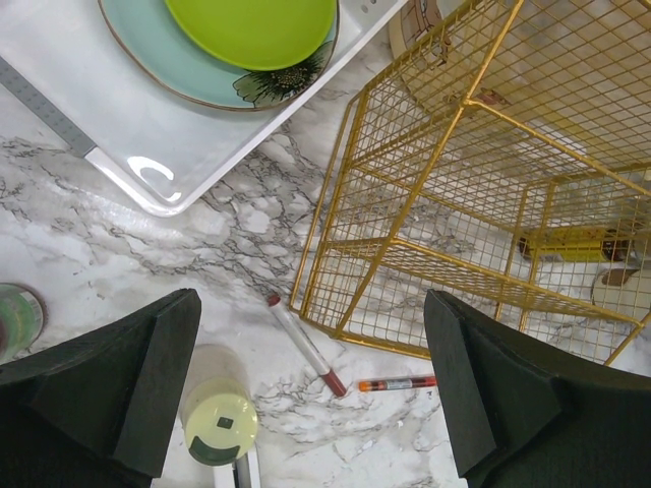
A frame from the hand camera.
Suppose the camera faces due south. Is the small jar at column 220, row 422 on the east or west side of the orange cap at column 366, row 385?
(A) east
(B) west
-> A
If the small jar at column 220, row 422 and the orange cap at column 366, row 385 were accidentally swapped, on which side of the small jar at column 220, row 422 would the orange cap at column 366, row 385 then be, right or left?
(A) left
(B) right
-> A
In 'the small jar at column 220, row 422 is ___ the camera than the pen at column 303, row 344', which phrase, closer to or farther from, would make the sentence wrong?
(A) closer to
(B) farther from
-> B
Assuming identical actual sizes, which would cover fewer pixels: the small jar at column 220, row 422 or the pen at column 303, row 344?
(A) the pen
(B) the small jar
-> A
